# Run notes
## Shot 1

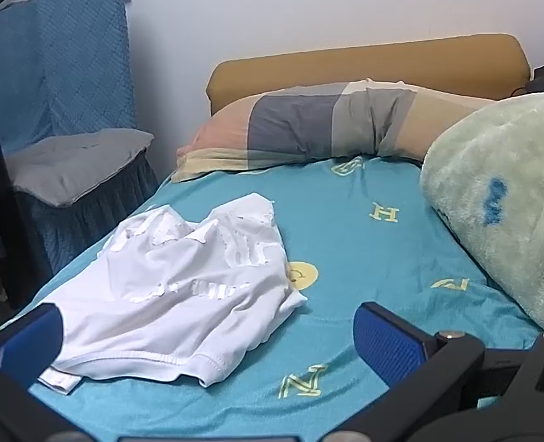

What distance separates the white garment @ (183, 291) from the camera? 0.445 m
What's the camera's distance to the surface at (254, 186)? 0.814 m
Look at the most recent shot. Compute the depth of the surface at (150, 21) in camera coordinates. 1.336 m
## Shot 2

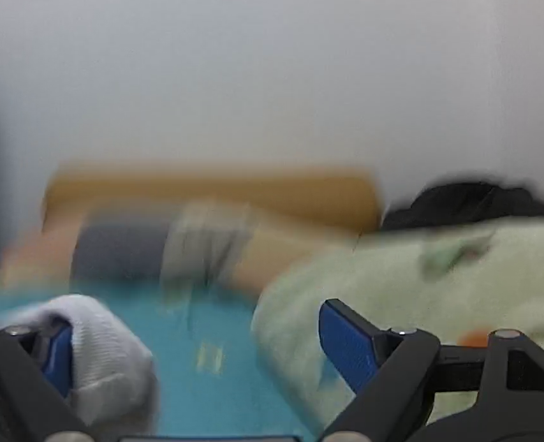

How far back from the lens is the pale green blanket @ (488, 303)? 0.342 m
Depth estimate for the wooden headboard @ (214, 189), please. 1.108 m
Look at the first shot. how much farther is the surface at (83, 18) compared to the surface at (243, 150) 0.308 m
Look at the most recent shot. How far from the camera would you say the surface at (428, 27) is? 1.130 m
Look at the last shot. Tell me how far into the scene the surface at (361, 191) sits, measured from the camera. 1.130 m
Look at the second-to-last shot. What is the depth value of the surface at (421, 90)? 0.853 m
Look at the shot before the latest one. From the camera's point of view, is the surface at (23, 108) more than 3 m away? no
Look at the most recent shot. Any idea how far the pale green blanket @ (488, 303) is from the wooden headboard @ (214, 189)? 0.837 m
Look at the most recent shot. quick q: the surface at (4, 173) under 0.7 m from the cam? no
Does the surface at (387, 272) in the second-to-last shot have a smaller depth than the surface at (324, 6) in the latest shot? yes
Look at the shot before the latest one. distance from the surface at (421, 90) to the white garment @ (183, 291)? 0.637 m
